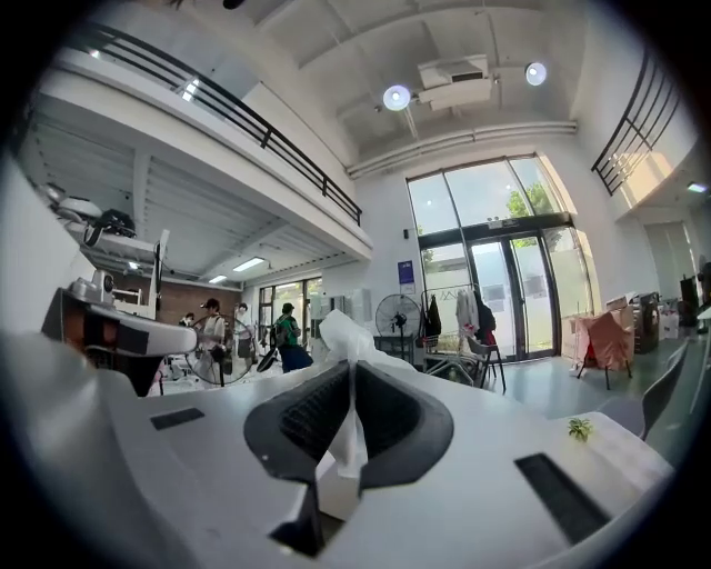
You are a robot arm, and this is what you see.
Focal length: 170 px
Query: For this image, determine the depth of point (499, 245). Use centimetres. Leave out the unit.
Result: 260.6
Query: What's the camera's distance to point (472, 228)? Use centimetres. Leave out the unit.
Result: 286.3
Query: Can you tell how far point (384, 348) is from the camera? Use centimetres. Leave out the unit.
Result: 300.6
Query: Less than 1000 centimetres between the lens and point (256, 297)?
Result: Yes
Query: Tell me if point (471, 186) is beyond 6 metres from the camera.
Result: No
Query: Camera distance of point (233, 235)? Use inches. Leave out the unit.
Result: 101.0
